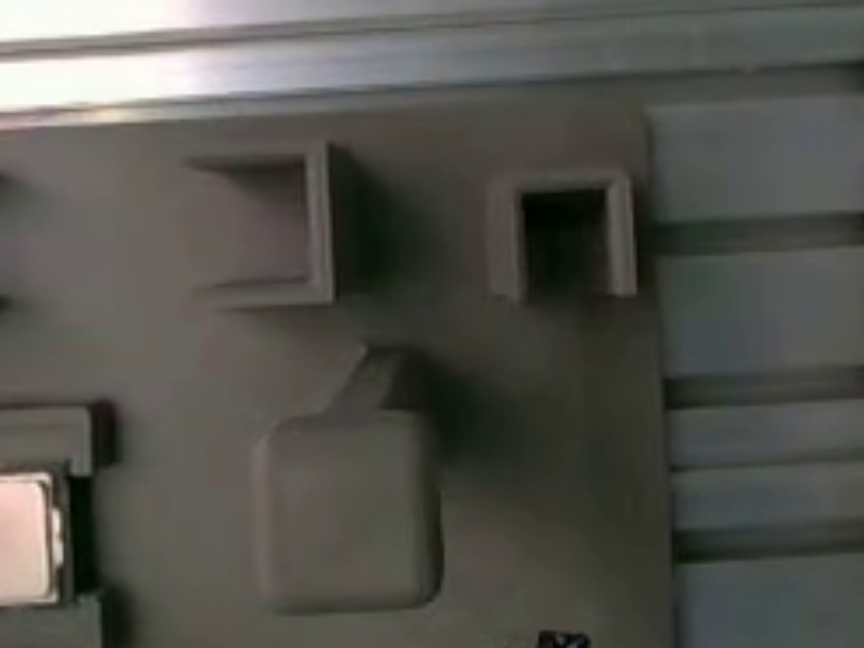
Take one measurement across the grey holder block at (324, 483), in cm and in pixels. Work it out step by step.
Actual span ≈ 2.9 cm
Opposite edges: (252, 486), (434, 479)
Span in pixels = √((434 − 252)² + (486 − 479)²) = 182 px
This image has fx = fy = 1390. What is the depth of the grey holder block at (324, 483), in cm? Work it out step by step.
Distance from the camera = focal length × actual span ÷ span in pixels = 1390 × 2.9 ÷ 182 = 22.1 cm
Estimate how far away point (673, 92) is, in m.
0.366
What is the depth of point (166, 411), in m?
0.358
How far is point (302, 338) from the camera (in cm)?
35.9
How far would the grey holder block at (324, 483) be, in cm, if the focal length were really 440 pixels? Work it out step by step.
Distance from the camera = focal length × actual span ÷ span in pixels = 440 × 2.9 ÷ 182 = 7.0 cm
